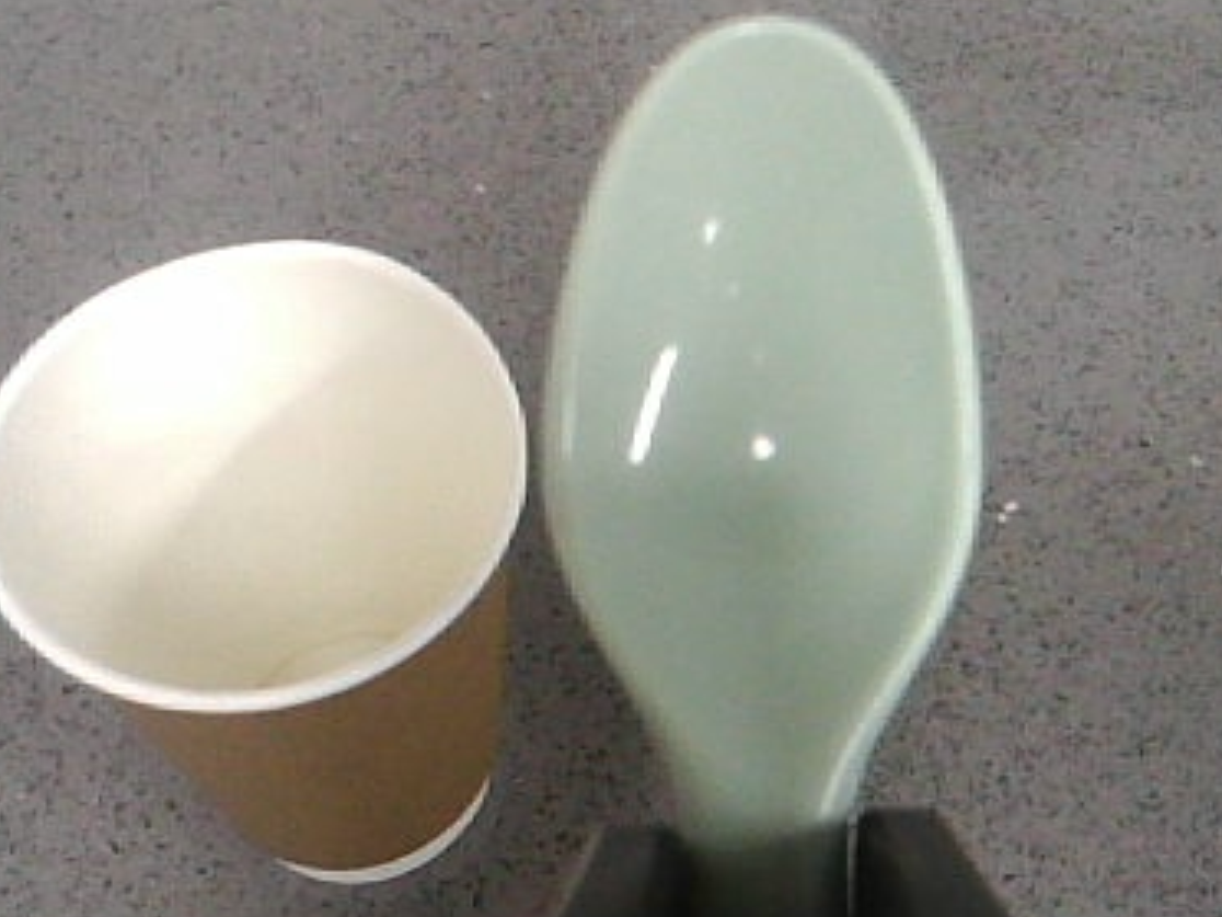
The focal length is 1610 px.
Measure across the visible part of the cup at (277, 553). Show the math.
Actual size ≈ 8.5 cm
Edge pixels: (133, 718), (478, 325)
Apparent size = √((478 - 133)² + (718 - 325)²) = 523 px
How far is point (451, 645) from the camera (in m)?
0.258
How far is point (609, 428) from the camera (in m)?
0.125
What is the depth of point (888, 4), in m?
0.510
